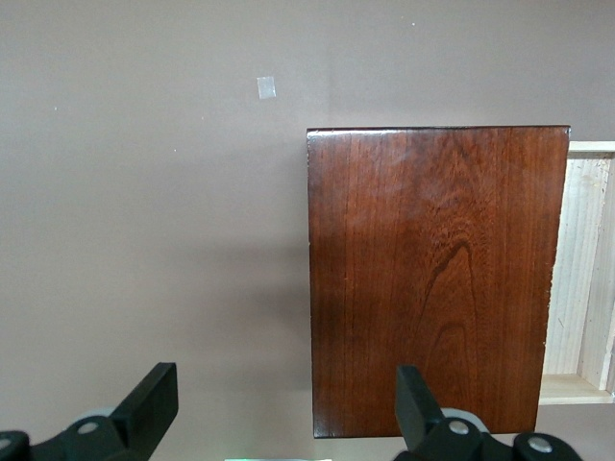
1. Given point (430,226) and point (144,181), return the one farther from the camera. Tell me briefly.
When point (430,226) and point (144,181) are compared by camera distance, the farther is point (144,181).
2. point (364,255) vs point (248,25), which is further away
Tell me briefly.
Comparing point (364,255) with point (248,25), the object at greater depth is point (248,25).
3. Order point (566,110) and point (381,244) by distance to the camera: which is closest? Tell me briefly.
Weighing point (566,110) against point (381,244) for camera distance, the nearer is point (381,244).
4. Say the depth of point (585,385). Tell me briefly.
From the lens, point (585,385) is about 19.0 in away.
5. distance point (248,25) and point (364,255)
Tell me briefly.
Going straight from point (248,25) to point (364,255) covers 15.0 in.
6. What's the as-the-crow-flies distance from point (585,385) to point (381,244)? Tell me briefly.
Between point (585,385) and point (381,244), the distance is 14.2 in.
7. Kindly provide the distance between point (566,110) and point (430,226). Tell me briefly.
The Euclidean distance from point (566,110) to point (430,226) measures 14.4 in.
